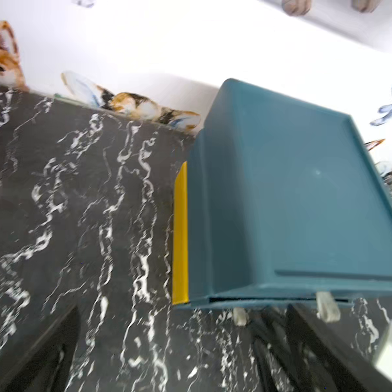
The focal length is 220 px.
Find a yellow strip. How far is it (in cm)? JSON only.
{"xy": [180, 238], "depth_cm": 32.7}
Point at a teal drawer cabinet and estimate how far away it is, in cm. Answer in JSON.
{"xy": [294, 203], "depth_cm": 19.0}
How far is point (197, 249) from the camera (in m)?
0.255
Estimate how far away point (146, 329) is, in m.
0.308
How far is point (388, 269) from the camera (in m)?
0.189
